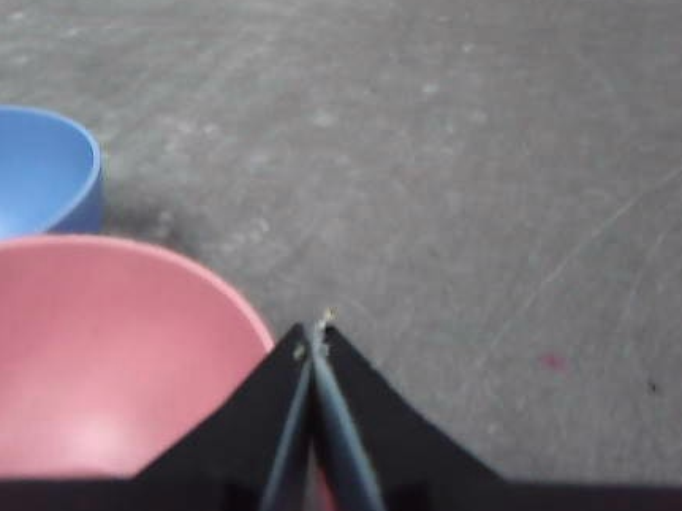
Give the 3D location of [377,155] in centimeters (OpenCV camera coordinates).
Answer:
(2.3, -6.2, 43.9)

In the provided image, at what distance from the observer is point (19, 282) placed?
0.769 ft

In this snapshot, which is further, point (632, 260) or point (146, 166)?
point (146, 166)

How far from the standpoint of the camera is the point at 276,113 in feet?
1.612

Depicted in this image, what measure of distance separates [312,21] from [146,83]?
178mm

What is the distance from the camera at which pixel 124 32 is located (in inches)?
24.56

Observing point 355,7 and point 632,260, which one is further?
point 355,7

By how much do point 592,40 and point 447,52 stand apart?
12.1 cm

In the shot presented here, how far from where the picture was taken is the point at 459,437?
0.274 meters

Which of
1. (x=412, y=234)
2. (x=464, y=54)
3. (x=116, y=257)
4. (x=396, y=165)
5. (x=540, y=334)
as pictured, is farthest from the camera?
(x=464, y=54)

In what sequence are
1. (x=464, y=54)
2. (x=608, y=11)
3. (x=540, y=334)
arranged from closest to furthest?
1. (x=540, y=334)
2. (x=464, y=54)
3. (x=608, y=11)

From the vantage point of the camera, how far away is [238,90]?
0.522 meters

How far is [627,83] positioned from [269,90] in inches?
10.16

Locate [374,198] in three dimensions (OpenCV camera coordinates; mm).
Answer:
(19, -32, 401)

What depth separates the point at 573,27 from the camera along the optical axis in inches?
23.90

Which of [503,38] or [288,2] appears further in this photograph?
[288,2]

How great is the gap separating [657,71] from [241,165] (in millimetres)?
317

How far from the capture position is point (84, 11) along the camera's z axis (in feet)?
2.201

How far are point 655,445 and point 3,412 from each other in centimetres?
23.0

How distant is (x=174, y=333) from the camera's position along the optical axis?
24.1cm

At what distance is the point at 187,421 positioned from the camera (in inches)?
9.56

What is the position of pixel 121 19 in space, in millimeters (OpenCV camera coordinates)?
(-207, -222, 652)

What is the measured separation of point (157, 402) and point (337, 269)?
0.128 meters
